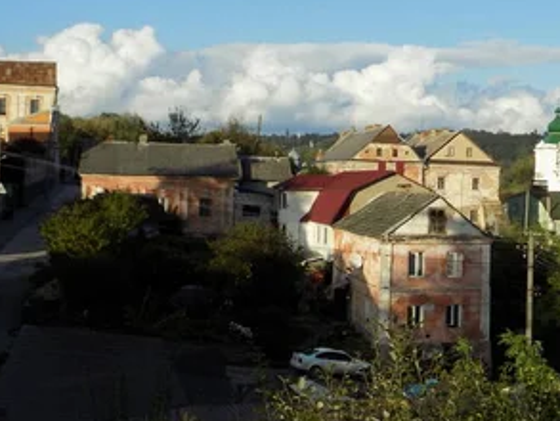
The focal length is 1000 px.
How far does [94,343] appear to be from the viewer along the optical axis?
83.7 feet

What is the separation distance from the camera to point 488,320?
33.3 m

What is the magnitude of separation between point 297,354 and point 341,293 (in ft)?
31.7

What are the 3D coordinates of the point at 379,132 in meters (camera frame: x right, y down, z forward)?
(7.35, -5.72, 73.83)

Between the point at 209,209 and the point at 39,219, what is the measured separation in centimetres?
1119

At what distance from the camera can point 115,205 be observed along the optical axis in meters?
36.2

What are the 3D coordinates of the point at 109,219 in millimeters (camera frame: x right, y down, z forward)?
(-5806, 292, 35124)

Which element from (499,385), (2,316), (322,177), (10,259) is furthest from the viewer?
(322,177)

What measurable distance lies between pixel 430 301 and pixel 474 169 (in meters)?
41.1

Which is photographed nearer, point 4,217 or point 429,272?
point 429,272

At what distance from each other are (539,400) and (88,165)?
52.4 m

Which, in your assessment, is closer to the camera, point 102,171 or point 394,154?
point 102,171

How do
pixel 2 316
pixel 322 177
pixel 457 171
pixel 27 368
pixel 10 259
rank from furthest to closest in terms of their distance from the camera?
1. pixel 457 171
2. pixel 322 177
3. pixel 10 259
4. pixel 2 316
5. pixel 27 368

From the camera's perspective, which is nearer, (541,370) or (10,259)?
(541,370)

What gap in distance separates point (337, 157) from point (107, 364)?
54.6 m

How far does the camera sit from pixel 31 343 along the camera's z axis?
24.7 metres

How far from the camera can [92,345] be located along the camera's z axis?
989 inches

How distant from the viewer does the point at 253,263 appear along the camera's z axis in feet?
115

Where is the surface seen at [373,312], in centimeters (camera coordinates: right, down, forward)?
(310, 338, 3305)

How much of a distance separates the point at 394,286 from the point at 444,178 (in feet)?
133

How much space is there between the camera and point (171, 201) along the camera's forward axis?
54.4 meters

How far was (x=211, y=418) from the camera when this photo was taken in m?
17.0

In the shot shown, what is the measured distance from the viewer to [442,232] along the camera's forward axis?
33.1 m
